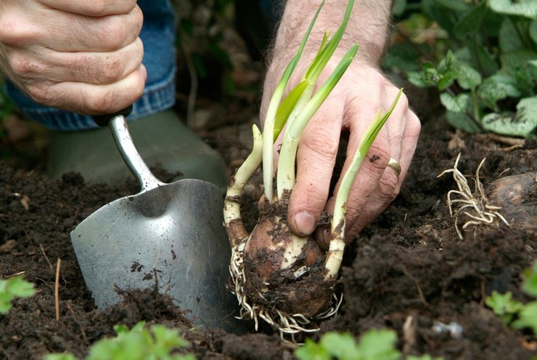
The green shoot @ column 345, row 190 appears at a camera distance of 48 cm.
Between the white stem @ column 242, row 178 and the garden trowel @ column 160, row 242, the distance is 6 cm.
Between point column 328, row 118 and the green rubber boot @ column 149, row 144, the distance is 24 cm.
As far as I can tell, the green rubber boot @ column 149, row 144 is 70 cm from the camera.
The actual distance between the green shoot @ column 345, row 190 and point column 141, row 303 is close to 12 cm.
Along the camera's viewing axis, the white stem @ column 242, row 178 is 51 cm out.
Along the camera's viewing axis, the garden trowel @ column 160, row 242 is 53 cm out.
As the crow flies, point column 19, row 268 to point column 180, row 243 is 10 cm.
